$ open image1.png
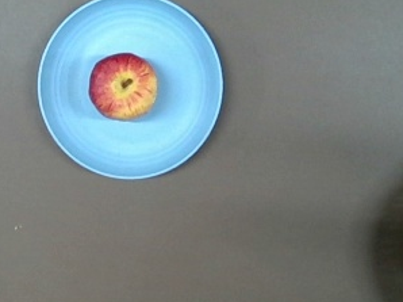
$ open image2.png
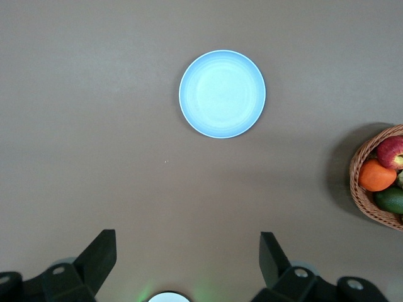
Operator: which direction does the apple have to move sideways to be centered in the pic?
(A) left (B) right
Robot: (A) left
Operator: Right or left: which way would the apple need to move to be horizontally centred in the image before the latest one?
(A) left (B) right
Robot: (B) right
